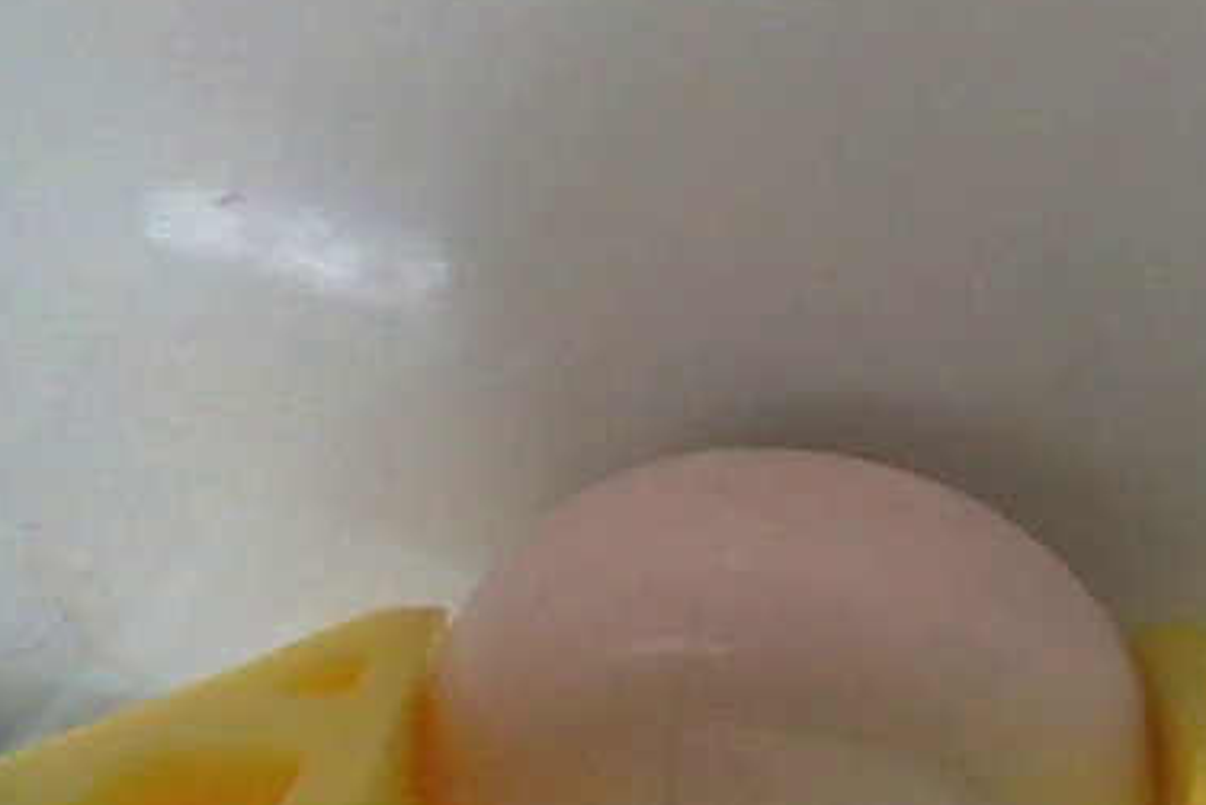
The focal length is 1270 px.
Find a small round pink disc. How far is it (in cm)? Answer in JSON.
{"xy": [790, 732], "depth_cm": 7.2}
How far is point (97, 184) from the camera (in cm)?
9.2
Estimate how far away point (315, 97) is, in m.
0.087
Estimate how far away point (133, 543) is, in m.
0.107
